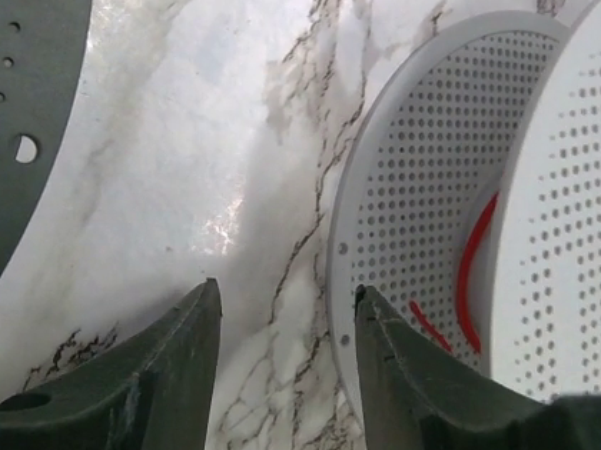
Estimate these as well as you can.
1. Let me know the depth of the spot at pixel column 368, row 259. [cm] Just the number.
18.8
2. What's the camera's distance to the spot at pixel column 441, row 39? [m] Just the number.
0.200
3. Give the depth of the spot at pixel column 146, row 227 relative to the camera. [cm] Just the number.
14.9
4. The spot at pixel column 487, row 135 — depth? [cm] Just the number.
21.4
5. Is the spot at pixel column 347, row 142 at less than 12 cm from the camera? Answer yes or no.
No
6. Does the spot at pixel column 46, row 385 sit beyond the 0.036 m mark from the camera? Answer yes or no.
Yes
